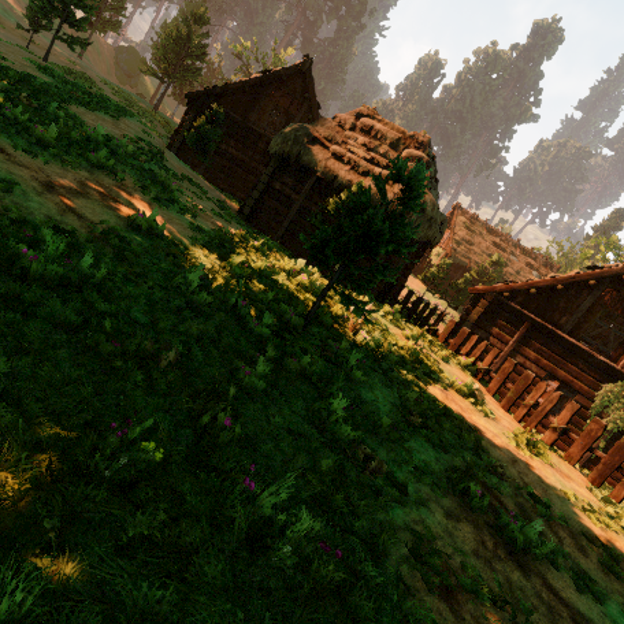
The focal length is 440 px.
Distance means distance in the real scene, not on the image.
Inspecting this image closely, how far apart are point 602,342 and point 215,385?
17.7 metres

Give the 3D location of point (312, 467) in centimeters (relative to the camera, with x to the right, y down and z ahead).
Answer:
(-2, 160, 481)

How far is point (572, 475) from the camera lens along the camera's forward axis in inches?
405

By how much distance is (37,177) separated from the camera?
6.96 meters

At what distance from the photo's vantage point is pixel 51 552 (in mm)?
2477

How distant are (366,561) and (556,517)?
196 inches

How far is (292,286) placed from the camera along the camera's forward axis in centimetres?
1072

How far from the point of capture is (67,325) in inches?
164

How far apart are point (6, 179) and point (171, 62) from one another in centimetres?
3480

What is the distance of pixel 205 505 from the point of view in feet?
11.2

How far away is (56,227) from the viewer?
572 cm

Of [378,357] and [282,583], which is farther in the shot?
[378,357]

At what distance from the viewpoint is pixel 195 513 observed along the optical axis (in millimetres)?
3276

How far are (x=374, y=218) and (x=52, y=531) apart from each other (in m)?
6.18

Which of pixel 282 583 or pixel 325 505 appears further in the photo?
pixel 325 505

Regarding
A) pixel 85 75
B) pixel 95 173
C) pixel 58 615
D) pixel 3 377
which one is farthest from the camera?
pixel 85 75

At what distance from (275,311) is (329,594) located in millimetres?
5395

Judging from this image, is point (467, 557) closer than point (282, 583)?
No

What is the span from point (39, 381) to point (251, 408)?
2296 millimetres

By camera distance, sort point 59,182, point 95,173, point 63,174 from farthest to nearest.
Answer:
1. point 95,173
2. point 63,174
3. point 59,182

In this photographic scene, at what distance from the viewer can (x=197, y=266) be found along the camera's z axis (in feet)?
24.7

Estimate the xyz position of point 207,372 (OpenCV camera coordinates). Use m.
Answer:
(-1.23, 0.68, 5.03)

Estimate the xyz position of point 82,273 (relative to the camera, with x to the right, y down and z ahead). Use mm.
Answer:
(-2729, -466, 4902)
